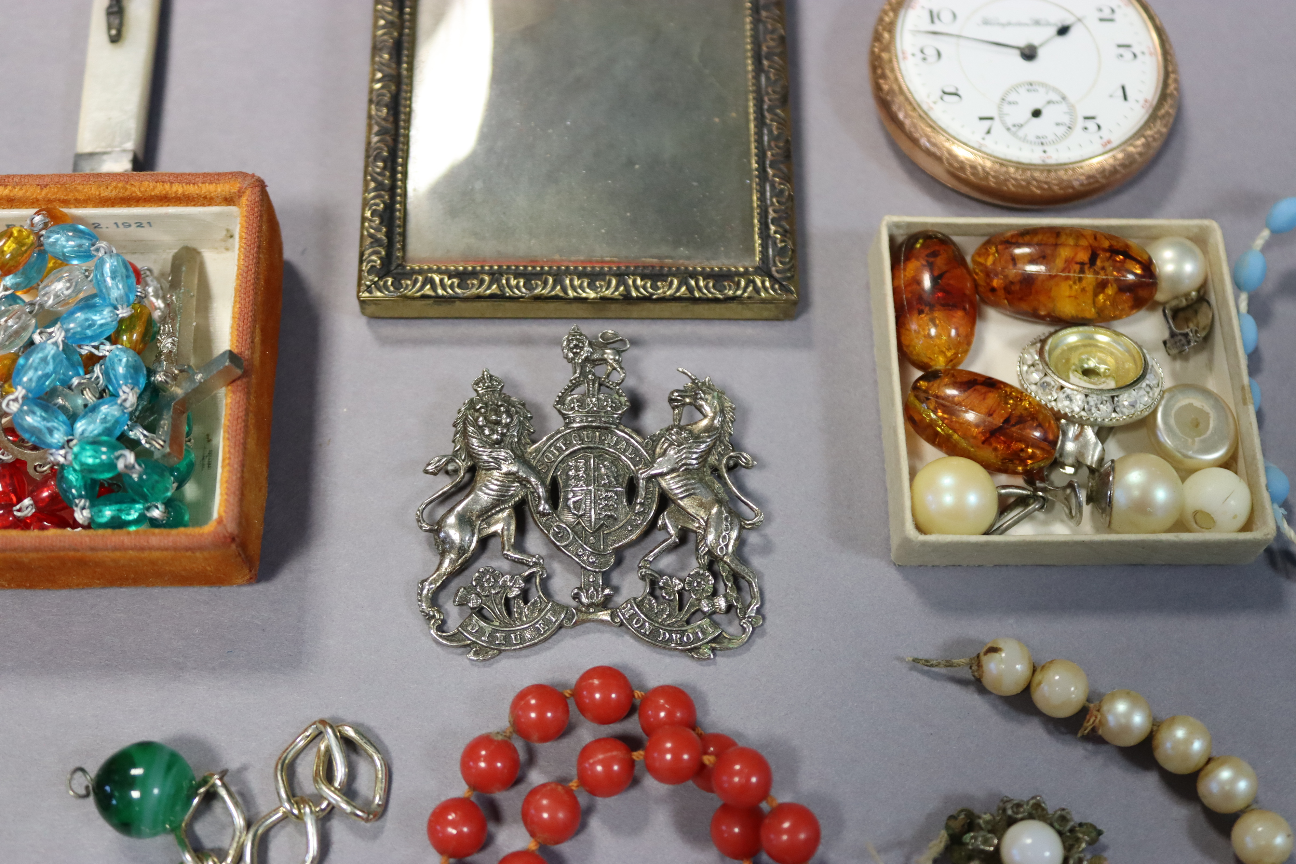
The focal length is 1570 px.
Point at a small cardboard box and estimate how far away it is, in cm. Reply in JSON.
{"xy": [1133, 437], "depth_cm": 24.9}
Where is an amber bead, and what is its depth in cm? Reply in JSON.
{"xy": [1064, 275], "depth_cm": 24.7}
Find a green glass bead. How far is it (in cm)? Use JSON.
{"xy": [144, 789], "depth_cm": 21.7}
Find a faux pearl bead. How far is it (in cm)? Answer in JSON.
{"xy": [954, 498], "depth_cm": 23.3}
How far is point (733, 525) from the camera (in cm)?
23.7
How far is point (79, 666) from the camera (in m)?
0.233
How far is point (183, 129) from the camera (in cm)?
26.8
